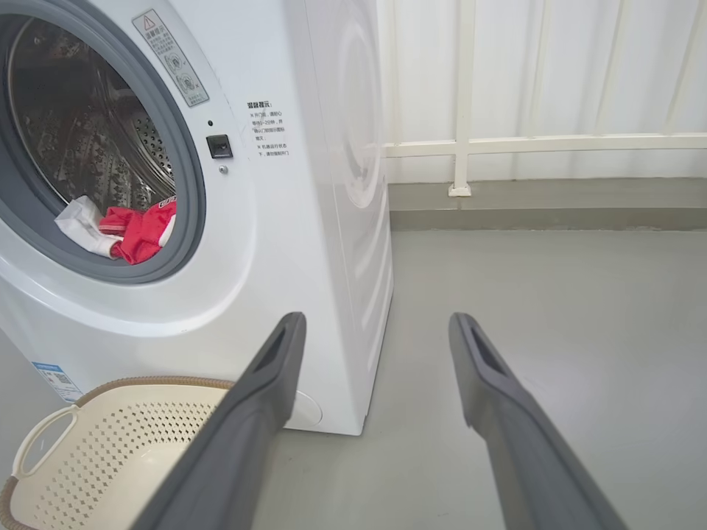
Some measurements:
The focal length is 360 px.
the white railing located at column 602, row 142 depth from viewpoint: 1.083 m
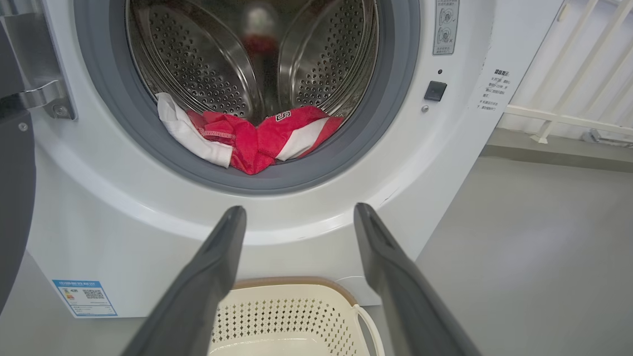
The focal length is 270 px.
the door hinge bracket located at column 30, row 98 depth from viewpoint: 0.216 m
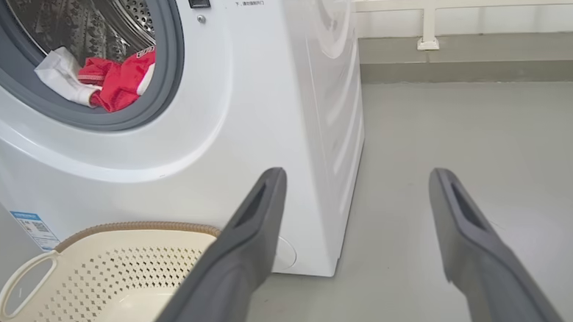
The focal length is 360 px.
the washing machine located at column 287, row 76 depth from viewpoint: 0.380 m
